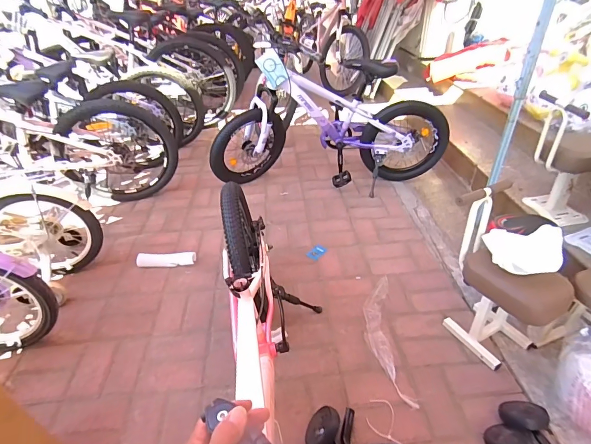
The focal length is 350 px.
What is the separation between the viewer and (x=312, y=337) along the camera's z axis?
1.185 metres

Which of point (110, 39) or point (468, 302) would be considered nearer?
point (468, 302)

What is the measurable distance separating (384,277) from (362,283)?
9.8 cm

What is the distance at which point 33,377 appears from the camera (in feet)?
3.512

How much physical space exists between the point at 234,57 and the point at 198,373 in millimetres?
2231

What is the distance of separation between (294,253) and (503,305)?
2.608ft

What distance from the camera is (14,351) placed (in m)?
1.130

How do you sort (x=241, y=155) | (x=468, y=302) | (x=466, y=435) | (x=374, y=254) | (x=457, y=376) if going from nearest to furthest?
1. (x=466, y=435)
2. (x=457, y=376)
3. (x=468, y=302)
4. (x=374, y=254)
5. (x=241, y=155)

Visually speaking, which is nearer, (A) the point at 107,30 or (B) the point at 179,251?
(B) the point at 179,251

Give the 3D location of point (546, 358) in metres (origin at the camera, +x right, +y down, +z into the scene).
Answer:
(0.777, 0.422, 1.094)

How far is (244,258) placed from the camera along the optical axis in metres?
0.949

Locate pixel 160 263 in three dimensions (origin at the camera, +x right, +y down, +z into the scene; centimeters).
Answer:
(-54.4, 16.7, 142.4)

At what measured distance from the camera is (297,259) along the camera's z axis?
4.866 feet

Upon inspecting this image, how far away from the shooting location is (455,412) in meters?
0.979

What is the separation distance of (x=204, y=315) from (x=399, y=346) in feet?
2.211

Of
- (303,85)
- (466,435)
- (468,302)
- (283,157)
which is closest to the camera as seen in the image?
(466,435)

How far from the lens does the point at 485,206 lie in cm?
102.1

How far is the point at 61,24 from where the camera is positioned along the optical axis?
2095mm

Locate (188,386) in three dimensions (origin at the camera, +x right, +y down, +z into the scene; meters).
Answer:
(-0.314, 0.480, 1.032)

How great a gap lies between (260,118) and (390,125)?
64.1 centimetres

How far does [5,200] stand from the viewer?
1.244 meters

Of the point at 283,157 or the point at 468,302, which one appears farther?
the point at 283,157

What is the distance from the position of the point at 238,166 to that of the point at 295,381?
46.08 inches
